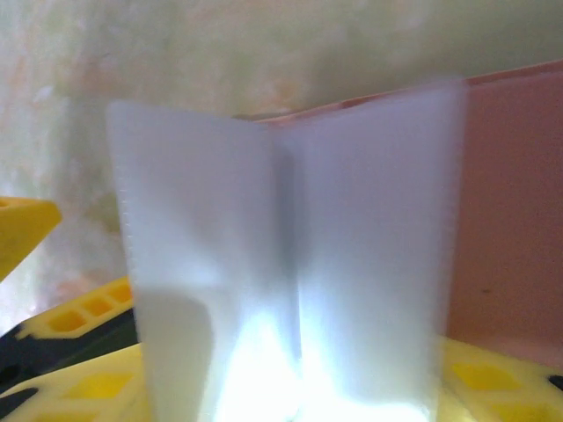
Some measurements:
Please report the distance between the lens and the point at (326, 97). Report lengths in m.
0.112m
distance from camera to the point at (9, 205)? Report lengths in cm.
19.2cm
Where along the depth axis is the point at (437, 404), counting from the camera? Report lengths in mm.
64mm
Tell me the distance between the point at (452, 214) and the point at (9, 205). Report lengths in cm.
22.5cm
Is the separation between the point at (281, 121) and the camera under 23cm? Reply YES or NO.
YES
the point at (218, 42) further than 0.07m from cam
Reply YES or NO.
YES
